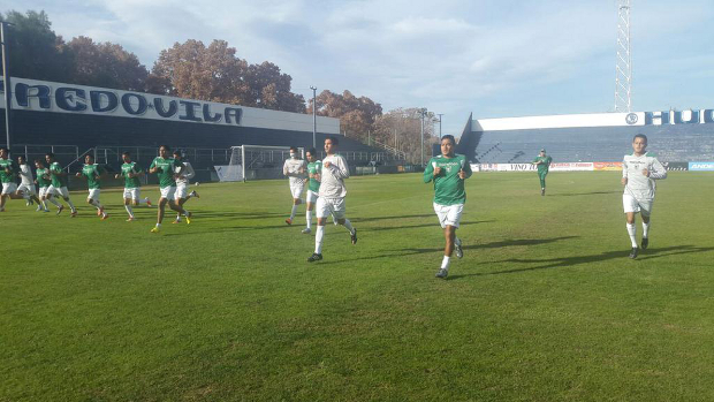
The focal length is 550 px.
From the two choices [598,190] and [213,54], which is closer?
[598,190]

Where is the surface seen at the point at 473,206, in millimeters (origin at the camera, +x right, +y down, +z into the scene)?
(3990, 197, 18609)

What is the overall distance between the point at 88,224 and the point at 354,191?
15.9 m

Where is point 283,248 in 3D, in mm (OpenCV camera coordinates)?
(-1361, 879, 10148)

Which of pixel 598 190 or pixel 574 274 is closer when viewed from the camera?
pixel 574 274

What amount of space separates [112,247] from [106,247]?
11 cm

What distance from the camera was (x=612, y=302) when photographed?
613cm

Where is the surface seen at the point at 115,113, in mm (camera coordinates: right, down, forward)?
(-19707, -7149, 44531)

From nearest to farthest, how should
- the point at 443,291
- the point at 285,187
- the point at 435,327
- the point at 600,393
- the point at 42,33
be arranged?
the point at 600,393, the point at 435,327, the point at 443,291, the point at 285,187, the point at 42,33

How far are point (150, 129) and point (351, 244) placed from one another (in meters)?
41.8

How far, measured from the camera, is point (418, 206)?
18.8 m

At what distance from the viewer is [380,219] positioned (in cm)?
1501

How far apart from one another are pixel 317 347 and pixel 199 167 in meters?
47.5

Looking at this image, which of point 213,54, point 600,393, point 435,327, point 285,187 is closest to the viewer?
point 600,393

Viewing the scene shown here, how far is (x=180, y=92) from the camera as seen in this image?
64.7 meters

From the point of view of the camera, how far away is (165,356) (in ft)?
14.8

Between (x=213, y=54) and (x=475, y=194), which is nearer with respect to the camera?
(x=475, y=194)

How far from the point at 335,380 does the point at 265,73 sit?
73318 mm

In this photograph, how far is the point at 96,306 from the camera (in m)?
6.07

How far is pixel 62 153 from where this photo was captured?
39594 millimetres

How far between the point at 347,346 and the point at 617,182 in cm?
3495

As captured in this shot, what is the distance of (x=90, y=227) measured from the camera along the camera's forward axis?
539 inches

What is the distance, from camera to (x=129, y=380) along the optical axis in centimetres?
405
